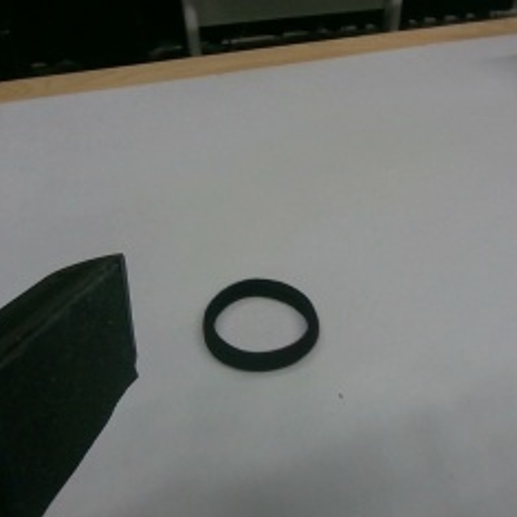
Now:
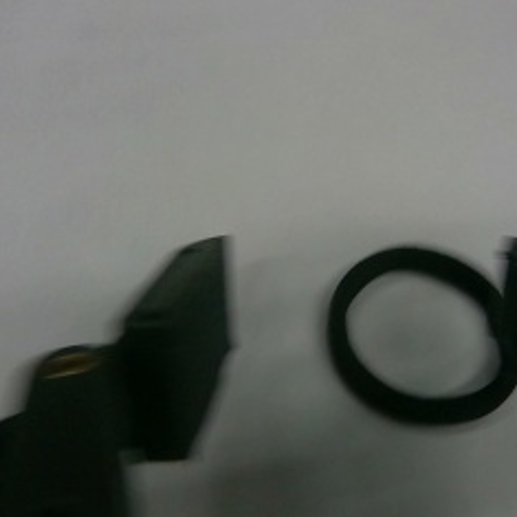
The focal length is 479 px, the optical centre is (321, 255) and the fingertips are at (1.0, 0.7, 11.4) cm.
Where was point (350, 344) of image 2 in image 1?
[216, 335]
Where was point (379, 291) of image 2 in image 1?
[236, 309]
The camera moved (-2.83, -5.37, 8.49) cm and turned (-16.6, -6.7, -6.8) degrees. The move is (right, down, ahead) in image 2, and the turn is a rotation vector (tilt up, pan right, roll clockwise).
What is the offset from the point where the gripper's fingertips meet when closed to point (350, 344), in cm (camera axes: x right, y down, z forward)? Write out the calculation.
Match in image 1: (216, 335)
Lens distortion: small
Corrected for the turn = (216, 335) rotated by (16.6, 6.7, 6.8) degrees = (274, 186)
Shift in y = 186 − 344 = -158 px
Pixels from centre = 186 − 255 = -69 px
Depth = (focal length × move down − pixels from centre × move ahead) ÷ shift = (479 × (-5.37) − (-69) × 8.49) ÷ (-158) = (-2572.23 − (-585.81)) ÷ (-158) = -1986.42 ÷ (-158) = 12.6 cm
Right of the camera = (x − centre x) × depth ÷ focal length = (350 − 321) × 12.6 ÷ 479 = 0.8 cm
Down from the camera = (y − centre y) × depth ÷ focal length = (344 − 255) × 12.6 ÷ 479 = 2.3 cm
From the fingertips = (right, down, depth) − fingertips = (0.8, 2.3, 12.6) − (1.0, 0.7, 11.4) = (-0.2, 1.6, 1.2) cm
Would the fingertips close on that exact spot? no
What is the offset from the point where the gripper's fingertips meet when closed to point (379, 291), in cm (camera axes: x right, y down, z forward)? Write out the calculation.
Match in image 1: (236, 309)
Lens distortion: small
Corrected for the turn = (236, 309) rotated by (16.6, 6.7, 6.8) degrees = (295, 162)
Shift in y = 162 − 291 = -129 px
Pixels from centre = 162 − 255 = -93 px
Depth = (focal length × move down − pixels from centre × move ahead) ÷ shift = (479 × (-5.37) − (-93) × 8.49) ÷ (-129) = (-2572.23 − (-789.57)) ÷ (-129) = -1782.66 ÷ (-129) = 13.8 cm
Right of the camera = (x − centre x) × depth ÷ focal length = (379 − 321) × 13.8 ÷ 479 = 1.7 cm
Down from the camera = (y − centre y) × depth ÷ focal length = (291 − 255) × 13.8 ÷ 479 = 1.0 cm
From the fingertips = (right, down, depth) − fingertips = (1.7, 1.0, 13.8) − (1.0, 0.7, 11.4) = (0.7, 0.3, 2.4) cm
Would the fingertips close on that exact spot? no
